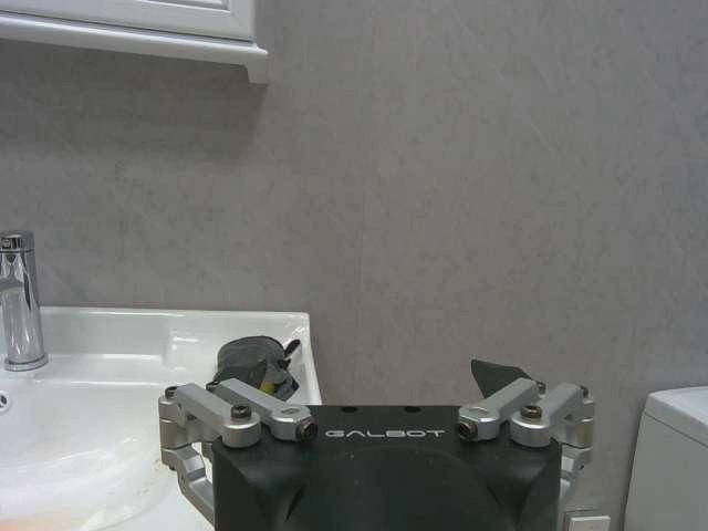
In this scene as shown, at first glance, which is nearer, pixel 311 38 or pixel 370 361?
pixel 311 38

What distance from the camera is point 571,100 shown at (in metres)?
0.759

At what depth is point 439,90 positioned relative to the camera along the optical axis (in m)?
0.720

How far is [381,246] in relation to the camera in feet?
2.445

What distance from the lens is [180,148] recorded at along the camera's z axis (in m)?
0.668

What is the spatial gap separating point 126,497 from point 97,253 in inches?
14.23

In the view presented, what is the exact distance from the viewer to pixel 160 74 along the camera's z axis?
648 mm

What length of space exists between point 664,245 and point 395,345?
56.1cm

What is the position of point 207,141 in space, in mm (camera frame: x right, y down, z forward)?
(-220, -199, 672)

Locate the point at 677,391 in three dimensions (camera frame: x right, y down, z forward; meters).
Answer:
(0.661, 0.246, 0.860)

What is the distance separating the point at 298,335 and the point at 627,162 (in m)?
0.678

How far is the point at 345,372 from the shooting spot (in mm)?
769

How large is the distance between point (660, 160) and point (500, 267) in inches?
14.55

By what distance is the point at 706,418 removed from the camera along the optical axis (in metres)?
0.749

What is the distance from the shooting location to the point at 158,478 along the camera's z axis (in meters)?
0.505

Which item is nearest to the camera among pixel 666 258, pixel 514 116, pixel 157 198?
pixel 157 198

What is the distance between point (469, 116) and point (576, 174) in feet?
0.758

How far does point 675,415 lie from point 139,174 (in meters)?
1.021

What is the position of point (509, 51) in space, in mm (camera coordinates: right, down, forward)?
(274, -370, 729)

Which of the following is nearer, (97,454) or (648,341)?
(97,454)

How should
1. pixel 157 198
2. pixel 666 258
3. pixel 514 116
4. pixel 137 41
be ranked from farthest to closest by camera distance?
pixel 666 258 > pixel 514 116 > pixel 157 198 > pixel 137 41

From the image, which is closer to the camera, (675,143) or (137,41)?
(137,41)

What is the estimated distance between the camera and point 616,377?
856 mm
